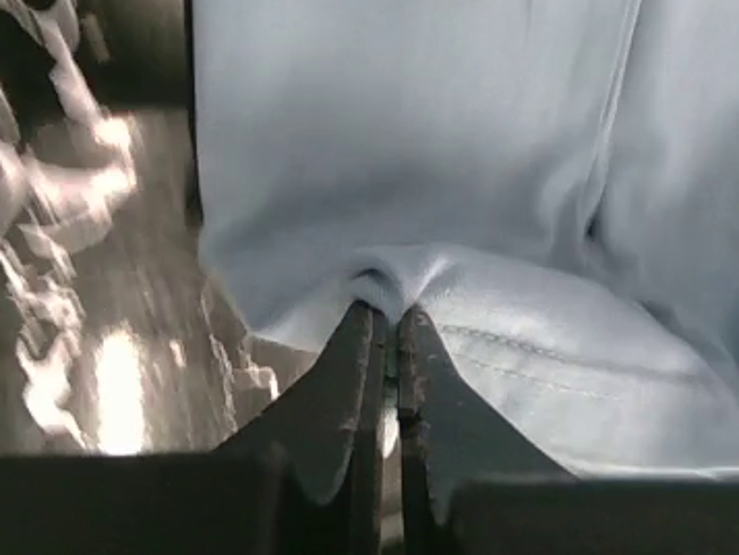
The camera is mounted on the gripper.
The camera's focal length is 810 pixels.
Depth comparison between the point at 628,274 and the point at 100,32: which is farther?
point at 628,274
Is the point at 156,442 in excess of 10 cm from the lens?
Yes.
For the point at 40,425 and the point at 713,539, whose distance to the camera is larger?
point at 40,425
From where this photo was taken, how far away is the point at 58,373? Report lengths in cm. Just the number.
19
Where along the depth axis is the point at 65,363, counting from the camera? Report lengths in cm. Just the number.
19
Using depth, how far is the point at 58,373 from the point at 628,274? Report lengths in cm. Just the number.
16
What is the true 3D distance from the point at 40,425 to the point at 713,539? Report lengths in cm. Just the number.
19
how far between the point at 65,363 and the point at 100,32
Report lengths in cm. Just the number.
8
